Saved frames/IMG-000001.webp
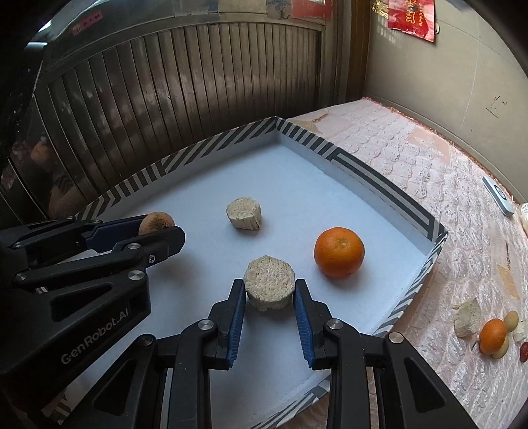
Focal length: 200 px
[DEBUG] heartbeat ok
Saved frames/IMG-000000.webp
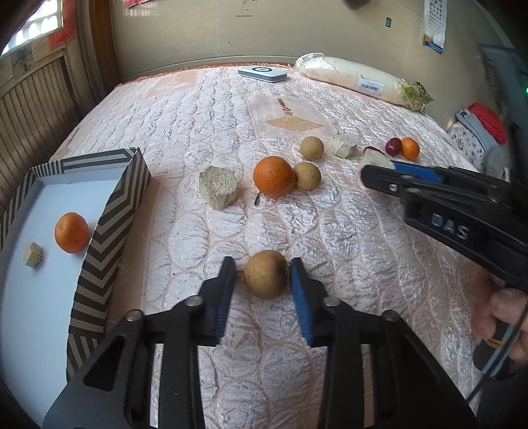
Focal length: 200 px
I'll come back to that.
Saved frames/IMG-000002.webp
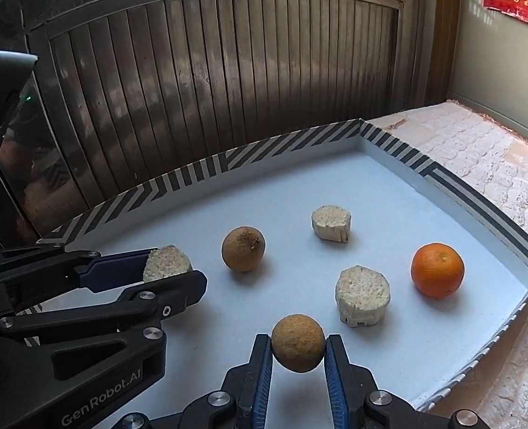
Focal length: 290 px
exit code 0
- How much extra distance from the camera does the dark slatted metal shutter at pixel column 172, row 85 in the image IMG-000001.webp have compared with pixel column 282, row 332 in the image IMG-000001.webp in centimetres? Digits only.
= 11.9
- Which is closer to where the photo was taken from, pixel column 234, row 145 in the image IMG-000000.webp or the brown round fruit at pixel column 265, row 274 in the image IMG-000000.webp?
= brown round fruit at pixel column 265, row 274 in the image IMG-000000.webp
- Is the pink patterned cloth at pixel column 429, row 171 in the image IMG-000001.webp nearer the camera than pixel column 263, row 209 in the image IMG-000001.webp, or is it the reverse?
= pixel column 263, row 209 in the image IMG-000001.webp
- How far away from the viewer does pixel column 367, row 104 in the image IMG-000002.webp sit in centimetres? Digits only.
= 54.9
